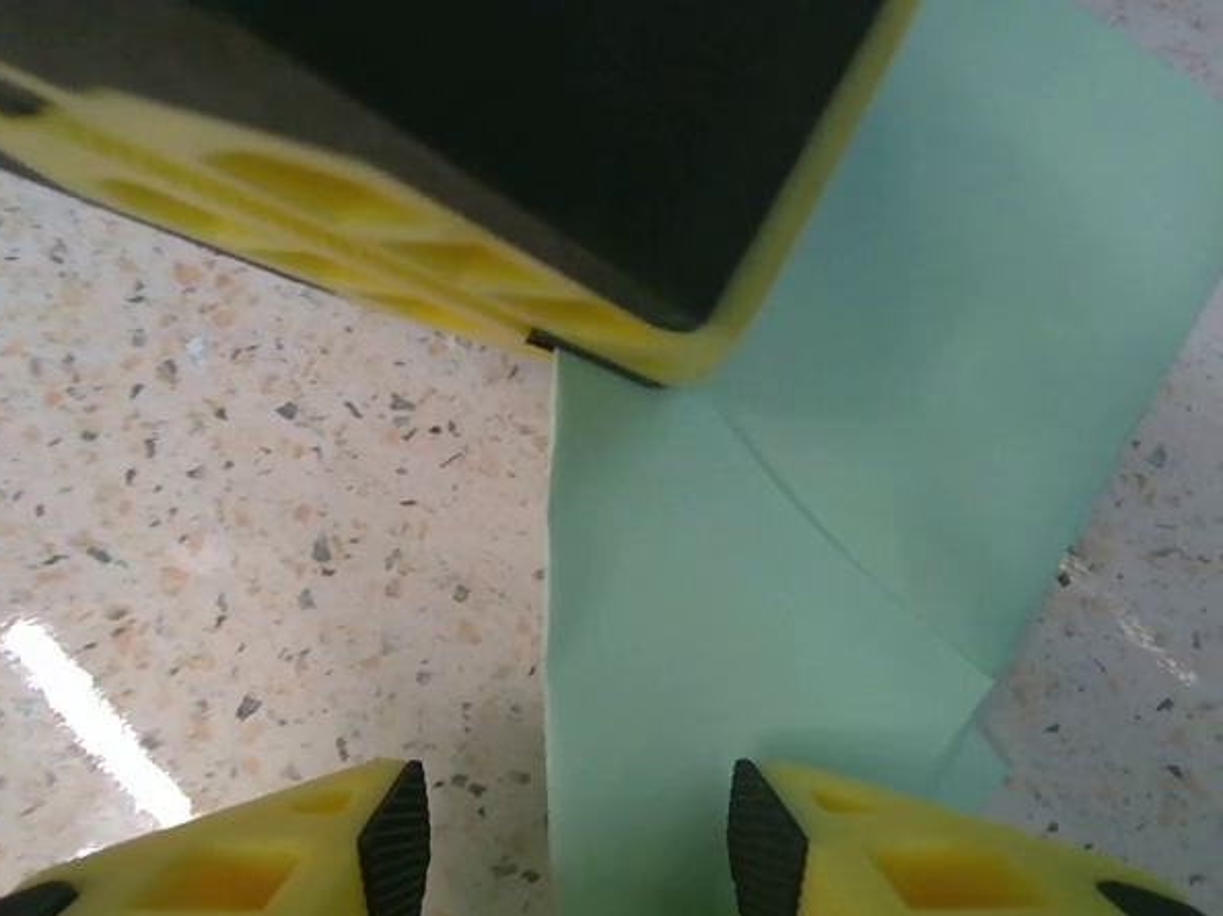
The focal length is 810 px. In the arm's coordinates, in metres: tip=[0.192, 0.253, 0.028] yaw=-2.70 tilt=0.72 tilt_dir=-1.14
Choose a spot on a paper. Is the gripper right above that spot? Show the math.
Paper: at (808, 546)
Going straight down, the gripper lands at: (577, 787)
Gap right in the picture ≈ 0.035 m
Gap up in the picture ≈ 0.033 m
Picture right, in the arm's axes = (cos(yaw), sin(yaw)) = (cos(-2.70), sin(-2.70)) = (-0.904, -0.427)
Picture up, in the arm's axes = (-sin(yaw), cos(yaw)) = (0.427, -0.904)
Move = gap right × picture right + gap up × picture up = 0.035 × (-0.904, -0.427) + 0.033 × (0.427, -0.904) = (-0.018, -0.045) m
New position = tip + move = (0.192, 0.253) + (-0.018, -0.045) = (0.174, 0.208) m
Length of the move = √((-0.018)² + (-0.045)²) = 0.048 m
Lined up (within 0.02 m)? 0.048 ≥ 0.02, so no
